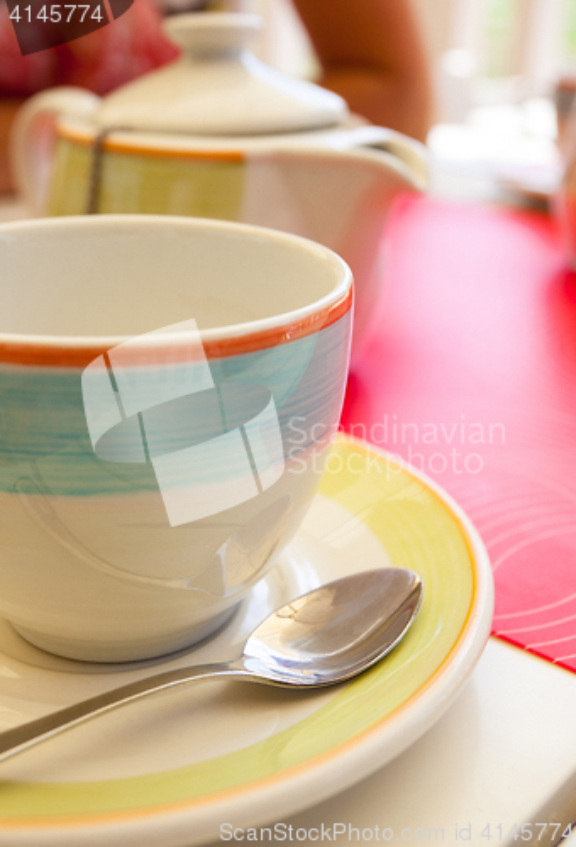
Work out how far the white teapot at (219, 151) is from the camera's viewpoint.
0.416 metres
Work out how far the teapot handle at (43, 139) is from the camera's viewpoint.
0.521 metres
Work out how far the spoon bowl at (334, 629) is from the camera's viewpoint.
0.301 metres
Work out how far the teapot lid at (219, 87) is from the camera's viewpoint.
0.459 metres
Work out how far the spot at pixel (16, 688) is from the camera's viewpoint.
0.292 metres
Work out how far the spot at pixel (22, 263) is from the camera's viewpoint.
0.332 metres
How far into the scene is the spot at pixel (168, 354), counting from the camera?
0.266 metres
